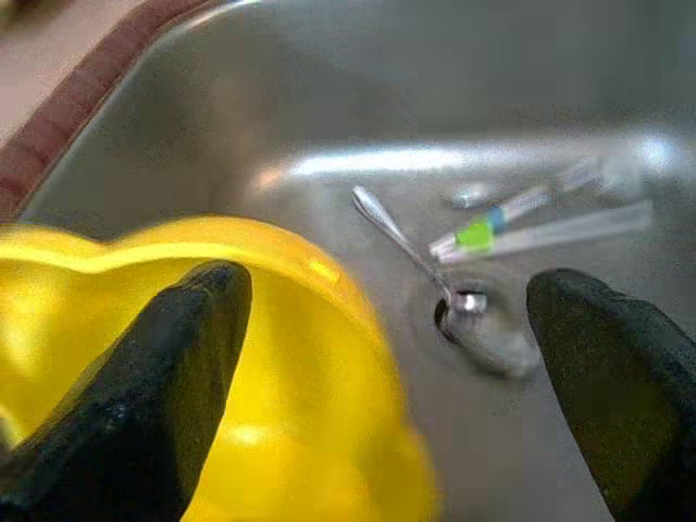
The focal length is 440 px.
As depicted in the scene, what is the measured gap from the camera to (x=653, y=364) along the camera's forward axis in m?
0.063

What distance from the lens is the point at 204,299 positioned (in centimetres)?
7.8

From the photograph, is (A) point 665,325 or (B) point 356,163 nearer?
(A) point 665,325

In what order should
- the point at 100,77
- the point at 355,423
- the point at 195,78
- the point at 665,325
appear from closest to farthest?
the point at 665,325
the point at 355,423
the point at 100,77
the point at 195,78

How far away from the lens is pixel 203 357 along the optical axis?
71mm

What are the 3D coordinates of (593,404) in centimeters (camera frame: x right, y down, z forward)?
(4.4, 2.7, 7.7)

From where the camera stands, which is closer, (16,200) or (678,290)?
(16,200)

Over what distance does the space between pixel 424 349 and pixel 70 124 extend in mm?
235

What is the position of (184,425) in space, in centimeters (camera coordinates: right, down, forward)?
(-2.5, 2.6, 6.5)

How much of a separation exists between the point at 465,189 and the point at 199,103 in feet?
0.686

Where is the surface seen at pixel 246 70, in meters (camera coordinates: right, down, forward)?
(-0.069, -0.126, 0.297)

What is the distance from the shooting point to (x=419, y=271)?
0.314m

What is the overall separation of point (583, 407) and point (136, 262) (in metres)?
0.109

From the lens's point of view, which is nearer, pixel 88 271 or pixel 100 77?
pixel 88 271

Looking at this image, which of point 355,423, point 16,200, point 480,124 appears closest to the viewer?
point 355,423

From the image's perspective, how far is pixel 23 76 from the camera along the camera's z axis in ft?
0.759

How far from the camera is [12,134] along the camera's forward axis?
19.9cm

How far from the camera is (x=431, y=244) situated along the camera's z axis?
0.327 m

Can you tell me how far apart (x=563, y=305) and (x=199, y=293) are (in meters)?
0.072

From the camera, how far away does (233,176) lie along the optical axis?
339 millimetres

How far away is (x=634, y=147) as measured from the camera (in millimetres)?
321

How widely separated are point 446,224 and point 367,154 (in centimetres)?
8.5

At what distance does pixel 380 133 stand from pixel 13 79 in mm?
231
